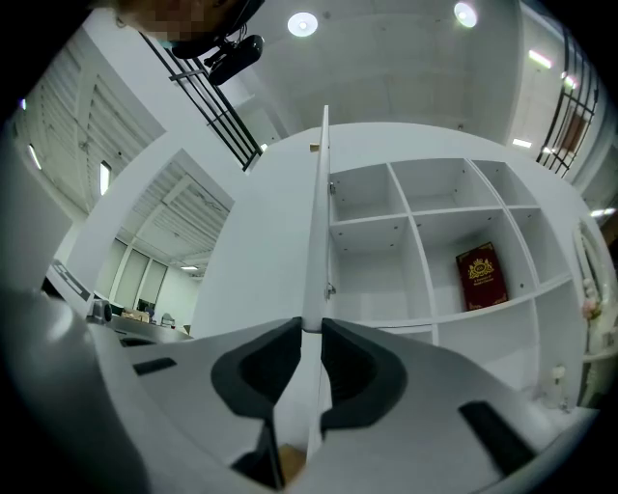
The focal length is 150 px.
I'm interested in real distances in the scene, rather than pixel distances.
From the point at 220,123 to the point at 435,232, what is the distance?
2584 millimetres

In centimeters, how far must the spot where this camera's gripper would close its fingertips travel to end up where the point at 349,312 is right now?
53.4

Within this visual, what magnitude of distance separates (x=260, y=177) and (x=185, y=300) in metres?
6.417

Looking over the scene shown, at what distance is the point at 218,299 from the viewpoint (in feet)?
2.906

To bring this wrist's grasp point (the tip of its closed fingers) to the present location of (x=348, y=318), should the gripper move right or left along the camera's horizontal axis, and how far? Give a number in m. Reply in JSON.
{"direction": "right", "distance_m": 0.155}

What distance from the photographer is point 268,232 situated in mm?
1016

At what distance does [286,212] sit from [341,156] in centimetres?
73.3

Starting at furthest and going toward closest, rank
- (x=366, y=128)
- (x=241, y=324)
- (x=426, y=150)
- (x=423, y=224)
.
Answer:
(x=366, y=128) → (x=426, y=150) → (x=241, y=324) → (x=423, y=224)

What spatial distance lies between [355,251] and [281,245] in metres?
0.472

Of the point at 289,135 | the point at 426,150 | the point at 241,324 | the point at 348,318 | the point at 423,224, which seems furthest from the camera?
the point at 289,135

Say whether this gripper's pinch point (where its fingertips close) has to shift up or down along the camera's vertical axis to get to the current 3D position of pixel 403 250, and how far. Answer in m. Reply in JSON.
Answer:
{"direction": "up", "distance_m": 0.037}

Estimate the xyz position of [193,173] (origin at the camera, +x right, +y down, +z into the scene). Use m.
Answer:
(-1.190, -0.737, 1.140)

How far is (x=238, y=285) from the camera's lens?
87.8 centimetres

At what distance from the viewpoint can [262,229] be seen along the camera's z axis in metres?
1.063

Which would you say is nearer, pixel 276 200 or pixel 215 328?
pixel 215 328

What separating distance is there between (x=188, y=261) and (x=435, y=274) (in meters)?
5.912

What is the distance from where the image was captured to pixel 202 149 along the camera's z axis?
109.5cm

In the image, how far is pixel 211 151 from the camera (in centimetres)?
121.0

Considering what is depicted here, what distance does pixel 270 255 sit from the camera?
901 mm

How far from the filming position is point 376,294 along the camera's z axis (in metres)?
0.558

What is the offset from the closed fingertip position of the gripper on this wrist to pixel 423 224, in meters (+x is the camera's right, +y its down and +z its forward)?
(0.398, -0.130, 0.330)

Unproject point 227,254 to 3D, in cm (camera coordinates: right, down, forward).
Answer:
(-68.5, 6.5, 108.8)

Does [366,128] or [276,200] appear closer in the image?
[276,200]

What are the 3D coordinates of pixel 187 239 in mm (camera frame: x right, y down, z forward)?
(-3000, -157, 2907)

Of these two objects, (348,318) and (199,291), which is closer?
(348,318)

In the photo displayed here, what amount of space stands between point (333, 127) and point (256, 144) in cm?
135.3

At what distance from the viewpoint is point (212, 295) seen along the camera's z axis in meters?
0.927
